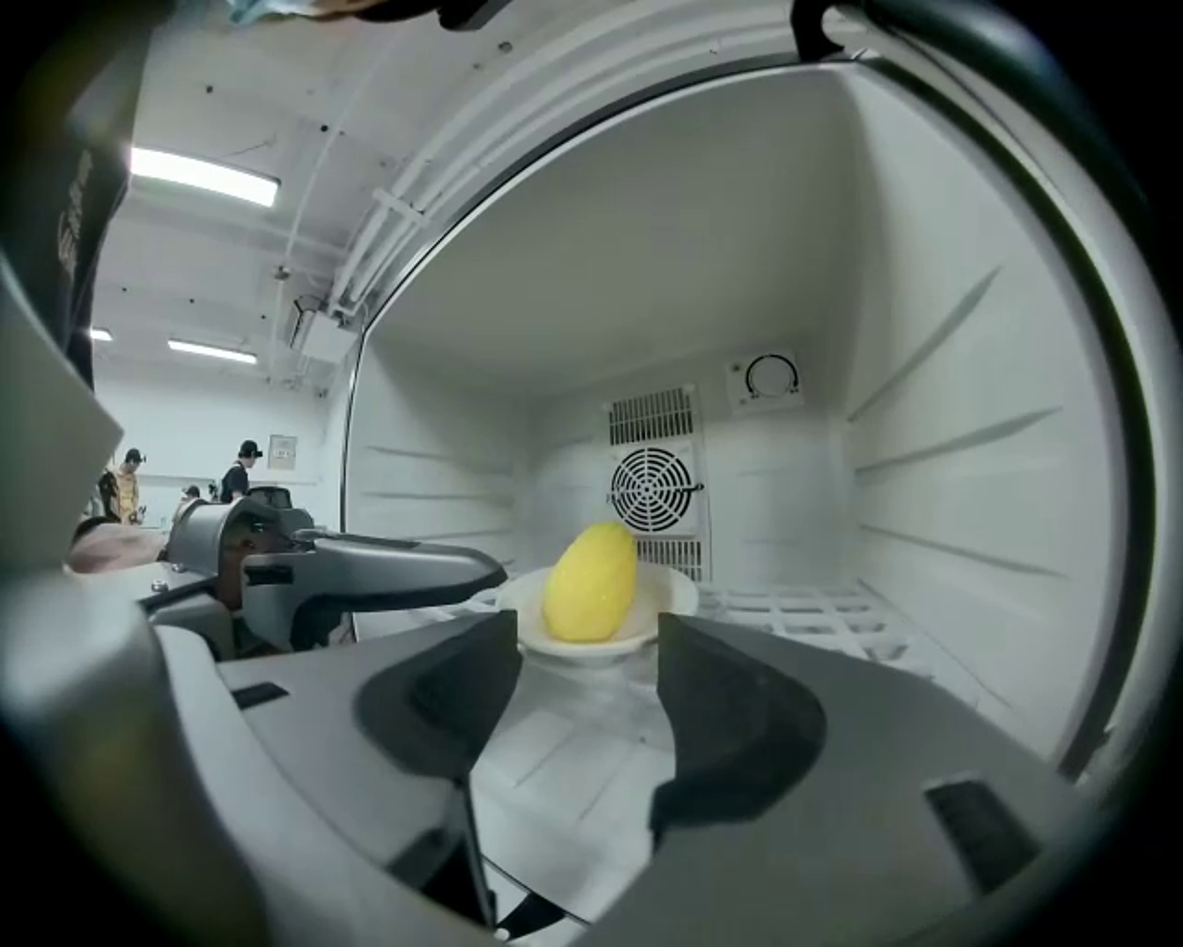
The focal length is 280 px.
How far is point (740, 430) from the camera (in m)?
0.23
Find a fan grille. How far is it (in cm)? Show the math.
Position in the image: (653, 491)
Opposite edges: (621, 460), (681, 520)
Size in pixels = √((681 - 621)² + (520 - 460)²) = 85 px
Real size ≈ 8.3 cm
Depth = focal length × real size / size in pixels = 280 × 8.3 / 85 = 27.3 cm
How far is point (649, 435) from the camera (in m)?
0.27
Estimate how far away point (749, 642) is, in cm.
6.2
